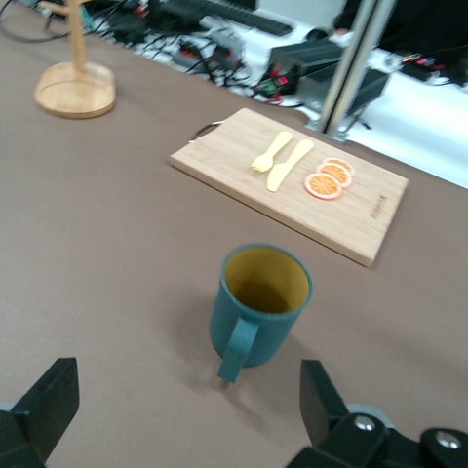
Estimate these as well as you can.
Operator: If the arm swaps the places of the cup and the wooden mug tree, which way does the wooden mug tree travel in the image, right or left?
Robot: right
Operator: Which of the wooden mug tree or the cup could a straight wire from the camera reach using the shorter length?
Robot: the cup
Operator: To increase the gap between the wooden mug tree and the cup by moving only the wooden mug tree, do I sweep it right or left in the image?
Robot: left
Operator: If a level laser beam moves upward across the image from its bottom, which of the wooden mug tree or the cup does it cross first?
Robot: the cup
